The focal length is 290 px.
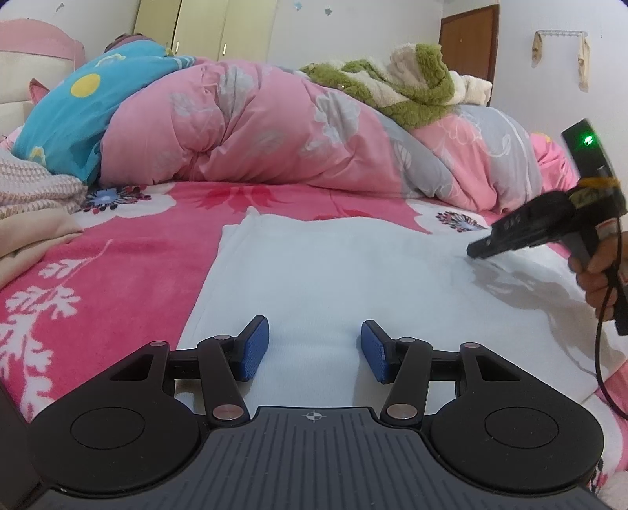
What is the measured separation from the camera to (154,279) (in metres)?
0.200

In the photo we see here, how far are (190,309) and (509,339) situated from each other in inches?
8.21

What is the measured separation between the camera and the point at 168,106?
367 millimetres

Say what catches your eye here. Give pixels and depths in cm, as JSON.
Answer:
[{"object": "white garment", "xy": [345, 283], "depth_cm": 20.3}, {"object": "bed", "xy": [118, 275], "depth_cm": 19.3}]

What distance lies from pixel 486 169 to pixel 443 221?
0.203 meters

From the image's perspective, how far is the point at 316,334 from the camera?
0.153m

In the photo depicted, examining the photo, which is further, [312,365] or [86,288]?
[86,288]

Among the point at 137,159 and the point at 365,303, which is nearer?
the point at 365,303

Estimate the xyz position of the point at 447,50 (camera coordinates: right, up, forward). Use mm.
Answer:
(1263, 1979, 2072)

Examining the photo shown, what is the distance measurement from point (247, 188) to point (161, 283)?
0.899 feet

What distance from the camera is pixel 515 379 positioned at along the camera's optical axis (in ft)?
0.224

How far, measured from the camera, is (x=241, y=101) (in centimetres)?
42.0

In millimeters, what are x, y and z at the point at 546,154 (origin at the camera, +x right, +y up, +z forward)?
(693, 311, 638)

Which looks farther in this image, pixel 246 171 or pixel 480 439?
pixel 246 171

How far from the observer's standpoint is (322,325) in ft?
0.525

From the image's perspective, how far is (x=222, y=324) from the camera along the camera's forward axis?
14.7 centimetres

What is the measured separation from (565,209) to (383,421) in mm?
226

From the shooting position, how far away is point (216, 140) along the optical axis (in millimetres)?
441
